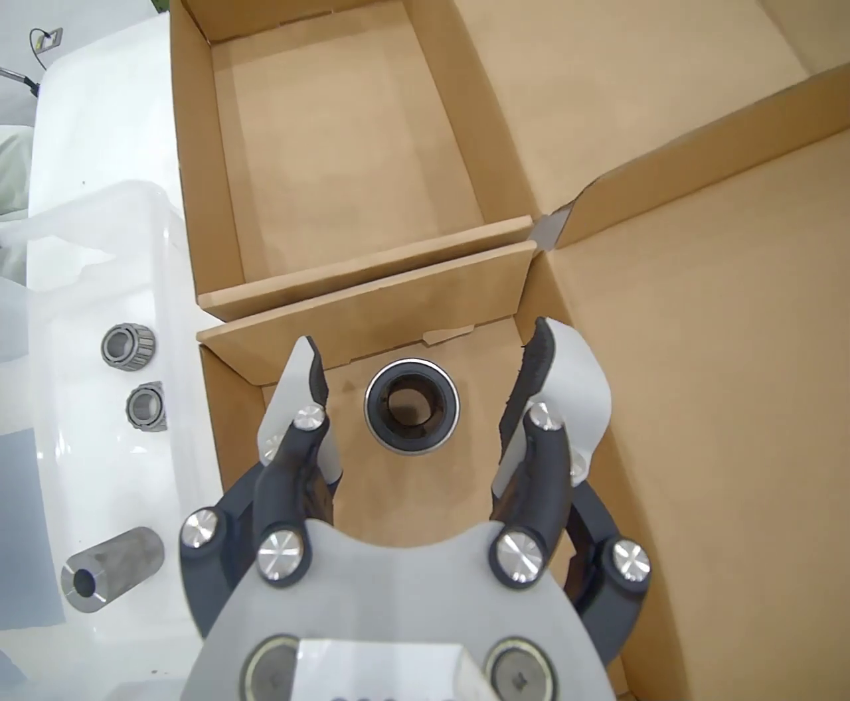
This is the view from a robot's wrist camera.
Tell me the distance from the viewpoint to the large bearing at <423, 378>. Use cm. 17.5 cm from the camera.
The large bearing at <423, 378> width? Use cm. I'd say 5.0 cm.
